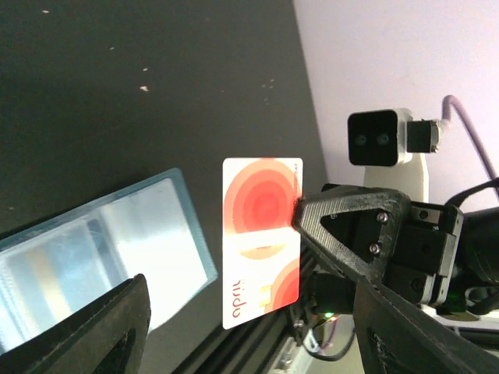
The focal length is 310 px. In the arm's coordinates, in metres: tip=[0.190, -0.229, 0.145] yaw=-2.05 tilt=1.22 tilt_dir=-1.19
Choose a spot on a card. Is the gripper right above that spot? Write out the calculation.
Card: at (262, 187)
Where the gripper would land: (37, 293)
Gap right in the image ≈ 0.047 m
Gap up in the image ≈ 0.055 m
Image right, in the arm's axes = (cos(yaw), sin(yaw)) = (cos(-2.05), sin(-2.05)) = (-0.461, -0.887)
Image up, in the arm's axes = (-sin(yaw), cos(yaw)) = (0.887, -0.461)
Move = gap right × image right + gap up × image up = 0.047 × (-0.461, -0.887) + 0.055 × (0.887, -0.461) = (0.027, -0.067) m
New position = tip + move = (0.190, -0.229) + (0.027, -0.067) = (0.217, -0.296) m
Length of the move = √(0.027² + (-0.067)²) = 0.072 m
Lined up (within 0.02 m)? 0.072 ≥ 0.02, so no
